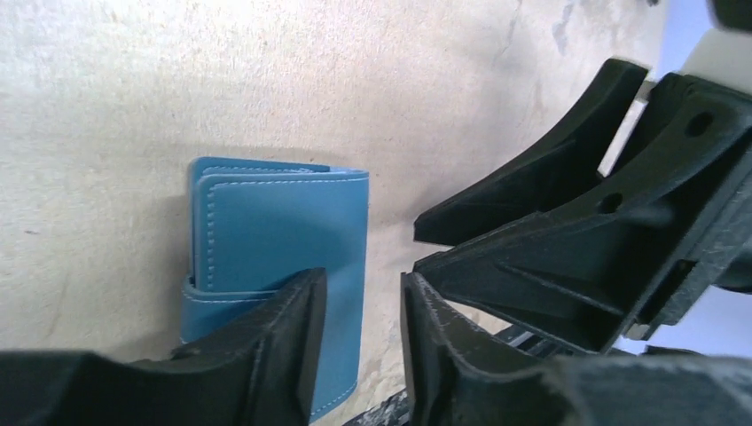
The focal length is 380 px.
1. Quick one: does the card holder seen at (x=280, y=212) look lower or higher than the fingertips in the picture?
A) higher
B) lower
A)
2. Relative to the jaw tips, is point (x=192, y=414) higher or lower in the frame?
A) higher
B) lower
B)
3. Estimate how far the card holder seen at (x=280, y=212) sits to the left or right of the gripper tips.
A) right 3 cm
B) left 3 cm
B)
